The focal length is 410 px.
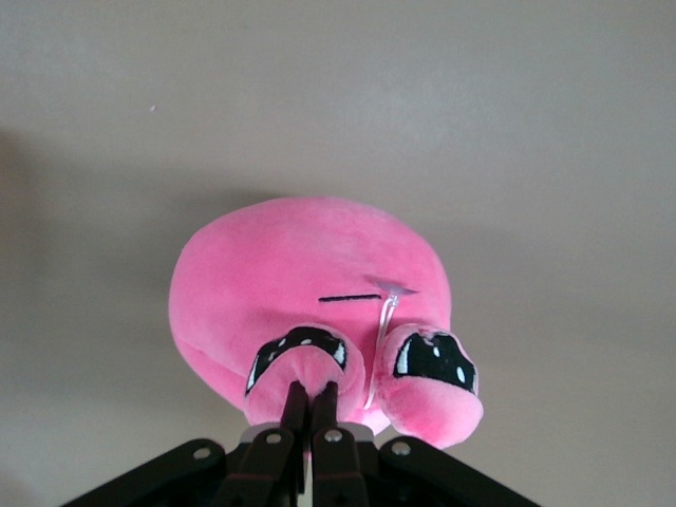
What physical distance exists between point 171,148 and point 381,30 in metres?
0.256

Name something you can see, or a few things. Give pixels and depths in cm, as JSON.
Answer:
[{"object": "toy", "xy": [306, 275], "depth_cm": 22.1}]

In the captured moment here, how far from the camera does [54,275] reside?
483 mm

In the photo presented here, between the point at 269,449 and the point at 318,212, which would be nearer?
the point at 269,449

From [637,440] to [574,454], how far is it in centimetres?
8.4

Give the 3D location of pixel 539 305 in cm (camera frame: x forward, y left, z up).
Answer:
(49.3, -24.1, -6.1)

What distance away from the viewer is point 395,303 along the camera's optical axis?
0.209 m

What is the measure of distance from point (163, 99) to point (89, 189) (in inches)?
5.28

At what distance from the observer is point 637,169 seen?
0.450 meters

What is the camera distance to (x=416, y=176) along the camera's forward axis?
454 mm

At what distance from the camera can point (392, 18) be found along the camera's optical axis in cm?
41.2

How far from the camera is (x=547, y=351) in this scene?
1.669ft

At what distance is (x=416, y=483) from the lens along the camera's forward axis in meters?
0.098

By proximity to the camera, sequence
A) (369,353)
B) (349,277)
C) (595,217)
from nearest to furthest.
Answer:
(369,353) → (349,277) → (595,217)

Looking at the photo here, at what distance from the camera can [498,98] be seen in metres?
0.432

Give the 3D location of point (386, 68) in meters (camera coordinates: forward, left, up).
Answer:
(0.424, -0.047, 0.195)

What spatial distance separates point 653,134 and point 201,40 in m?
0.492

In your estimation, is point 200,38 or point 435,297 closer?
point 435,297
